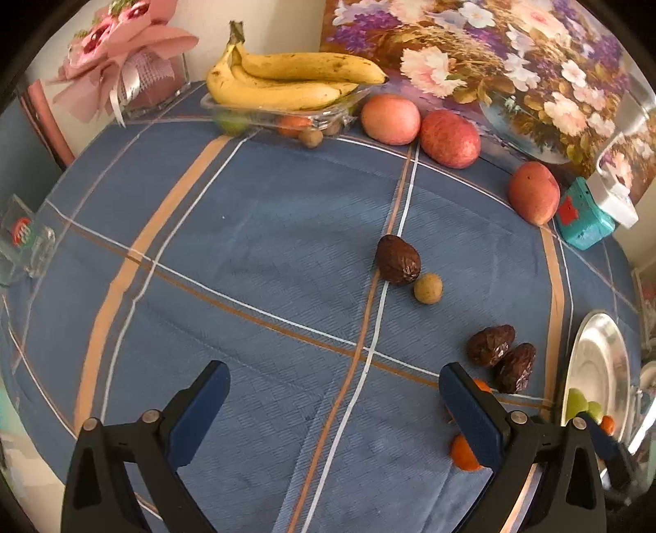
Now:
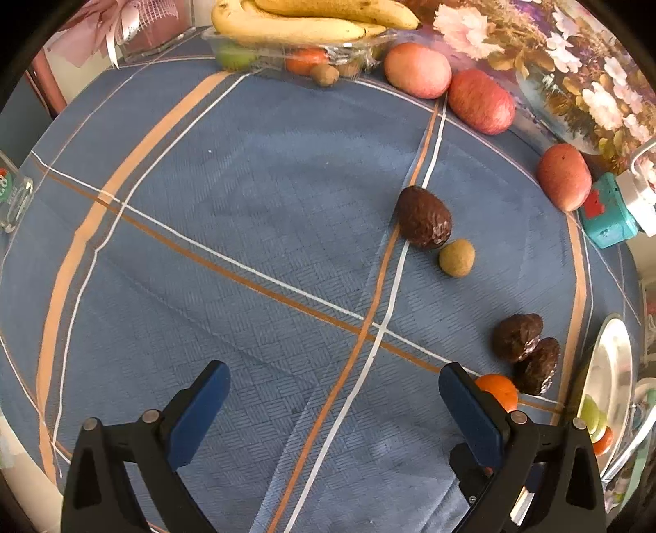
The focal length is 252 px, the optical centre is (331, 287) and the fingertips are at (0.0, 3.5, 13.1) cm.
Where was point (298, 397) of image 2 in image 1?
[310, 408]
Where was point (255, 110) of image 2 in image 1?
[256, 178]
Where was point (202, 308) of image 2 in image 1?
[232, 345]
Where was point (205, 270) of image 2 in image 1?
[232, 316]
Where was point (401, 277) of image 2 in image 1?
[383, 310]
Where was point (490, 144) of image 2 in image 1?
[459, 178]
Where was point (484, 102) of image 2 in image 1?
[450, 141]
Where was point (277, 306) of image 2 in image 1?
[290, 340]
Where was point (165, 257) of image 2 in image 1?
[198, 307]
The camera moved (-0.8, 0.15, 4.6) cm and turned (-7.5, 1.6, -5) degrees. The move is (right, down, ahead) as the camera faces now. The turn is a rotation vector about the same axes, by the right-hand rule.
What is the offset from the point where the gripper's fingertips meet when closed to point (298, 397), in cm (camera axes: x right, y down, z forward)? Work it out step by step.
Same point in image 1: (310, 408)
Lens distortion: too large to triangulate
Depth by eye ≈ 12.6 cm
Right of the camera ≈ -1.8 cm
Down from the camera ≈ 5.9 cm
From the fingertips = (right, down, depth) − fingertips = (-1.8, 5.9, 12.6) − (0.0, 3.5, 13.1) = (-1.8, 2.4, -0.5) cm
Would the fingertips close on that exact spot? no
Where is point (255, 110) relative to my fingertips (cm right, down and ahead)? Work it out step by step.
Same point in image 1: (256, 178)
Lens distortion: too large to triangulate
Depth by eye ≈ 16.6 cm
Right of the camera ≈ -6.4 cm
Down from the camera ≈ -14.8 cm
From the fingertips = (right, down, depth) − fingertips = (-6.4, -14.8, 16.6) − (0.0, 3.5, 13.1) = (-6.4, -18.3, 3.5) cm
Would the fingertips close on that exact spot? no
